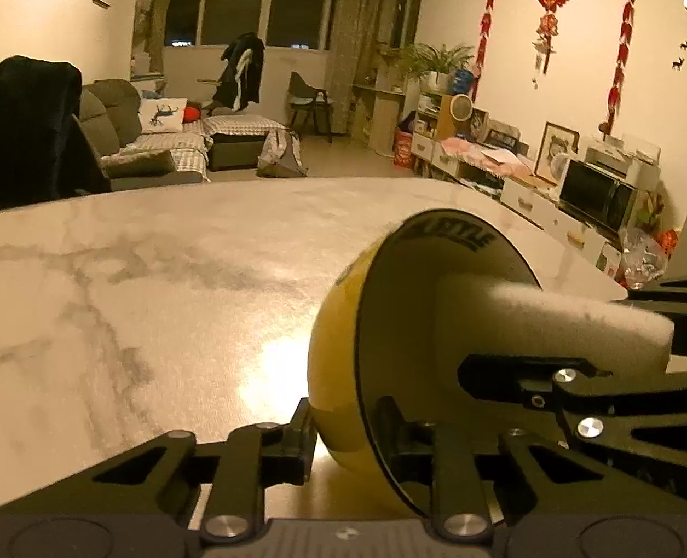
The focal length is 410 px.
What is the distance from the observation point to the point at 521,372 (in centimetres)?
13.7

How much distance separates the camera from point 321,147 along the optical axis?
16.097 feet

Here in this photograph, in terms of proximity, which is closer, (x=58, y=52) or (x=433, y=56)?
(x=58, y=52)

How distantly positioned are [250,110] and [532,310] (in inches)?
208.34

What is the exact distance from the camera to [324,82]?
17.680ft

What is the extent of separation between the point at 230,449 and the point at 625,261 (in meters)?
2.161

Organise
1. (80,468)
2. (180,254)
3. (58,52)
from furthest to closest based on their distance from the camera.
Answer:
1. (58,52)
2. (180,254)
3. (80,468)

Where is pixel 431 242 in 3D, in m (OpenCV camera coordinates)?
(0.036, -0.016, 0.167)

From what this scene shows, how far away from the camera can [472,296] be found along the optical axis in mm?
160

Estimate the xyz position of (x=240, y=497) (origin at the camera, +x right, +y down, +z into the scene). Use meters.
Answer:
(-0.020, 0.041, 0.068)

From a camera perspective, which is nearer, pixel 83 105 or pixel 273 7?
pixel 83 105

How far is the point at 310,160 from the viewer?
427.1 centimetres

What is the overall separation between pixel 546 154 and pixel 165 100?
3.197 meters

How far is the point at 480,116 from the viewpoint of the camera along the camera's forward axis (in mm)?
3511

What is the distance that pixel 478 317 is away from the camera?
0.157m

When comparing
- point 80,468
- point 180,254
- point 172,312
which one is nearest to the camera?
point 80,468

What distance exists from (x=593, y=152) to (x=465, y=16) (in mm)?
2512

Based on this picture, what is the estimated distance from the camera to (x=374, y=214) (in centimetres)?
46.1

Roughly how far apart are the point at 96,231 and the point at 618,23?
3181 mm

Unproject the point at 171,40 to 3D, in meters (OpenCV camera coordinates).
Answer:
(-2.159, -3.074, 4.243)

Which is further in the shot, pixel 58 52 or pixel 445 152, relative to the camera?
pixel 445 152

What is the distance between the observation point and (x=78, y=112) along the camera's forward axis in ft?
3.077

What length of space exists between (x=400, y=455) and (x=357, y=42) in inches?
241.37
